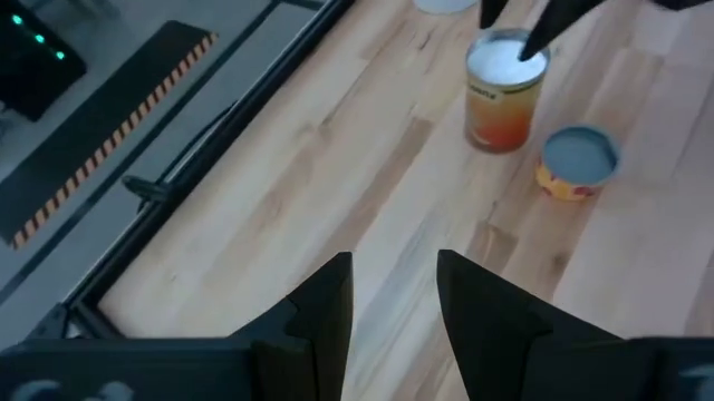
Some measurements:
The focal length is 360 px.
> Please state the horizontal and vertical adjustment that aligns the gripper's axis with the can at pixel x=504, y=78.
Right 10.8 centimeters, up 5.2 centimeters.
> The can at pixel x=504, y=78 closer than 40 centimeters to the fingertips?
Yep.
